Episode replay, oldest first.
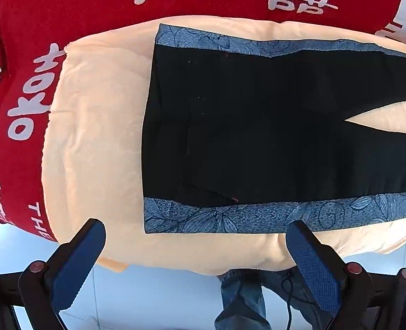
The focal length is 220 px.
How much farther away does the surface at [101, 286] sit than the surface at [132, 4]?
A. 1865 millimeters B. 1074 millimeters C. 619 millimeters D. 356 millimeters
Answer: D. 356 millimeters
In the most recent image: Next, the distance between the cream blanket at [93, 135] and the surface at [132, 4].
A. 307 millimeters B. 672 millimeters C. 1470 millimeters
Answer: A. 307 millimeters
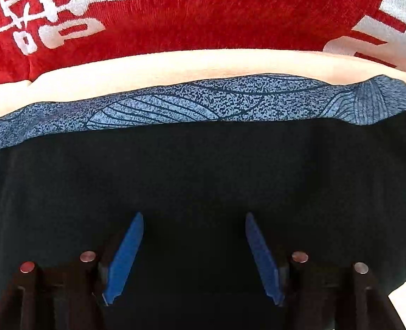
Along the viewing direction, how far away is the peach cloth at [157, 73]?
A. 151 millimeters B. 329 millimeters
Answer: A. 151 millimeters
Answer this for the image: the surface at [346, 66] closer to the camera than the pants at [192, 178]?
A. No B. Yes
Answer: A. No
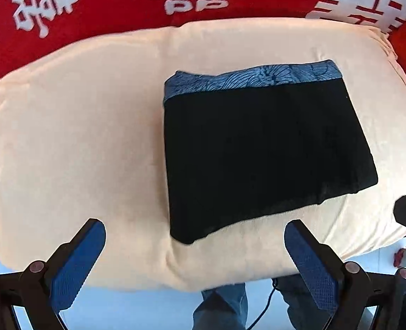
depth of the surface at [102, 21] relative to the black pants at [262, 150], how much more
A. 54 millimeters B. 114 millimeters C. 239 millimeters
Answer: B. 114 millimeters
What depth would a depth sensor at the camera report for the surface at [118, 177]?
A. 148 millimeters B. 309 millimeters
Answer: B. 309 millimeters
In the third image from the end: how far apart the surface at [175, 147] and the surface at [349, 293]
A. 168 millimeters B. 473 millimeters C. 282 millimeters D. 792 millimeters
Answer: C. 282 millimeters
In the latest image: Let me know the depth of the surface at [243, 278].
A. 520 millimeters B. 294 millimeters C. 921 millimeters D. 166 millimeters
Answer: B. 294 millimeters
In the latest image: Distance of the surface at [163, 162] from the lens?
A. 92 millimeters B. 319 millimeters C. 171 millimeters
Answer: B. 319 millimeters
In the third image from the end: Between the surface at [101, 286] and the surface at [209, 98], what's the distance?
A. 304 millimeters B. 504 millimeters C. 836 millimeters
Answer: C. 836 millimeters
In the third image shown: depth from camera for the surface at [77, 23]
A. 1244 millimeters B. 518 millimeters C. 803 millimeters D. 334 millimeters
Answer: D. 334 millimeters
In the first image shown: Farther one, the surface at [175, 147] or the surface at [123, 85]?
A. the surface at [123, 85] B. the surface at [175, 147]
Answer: A. the surface at [123, 85]
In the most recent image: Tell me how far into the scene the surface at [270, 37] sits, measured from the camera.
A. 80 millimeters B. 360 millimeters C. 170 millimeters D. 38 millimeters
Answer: B. 360 millimeters
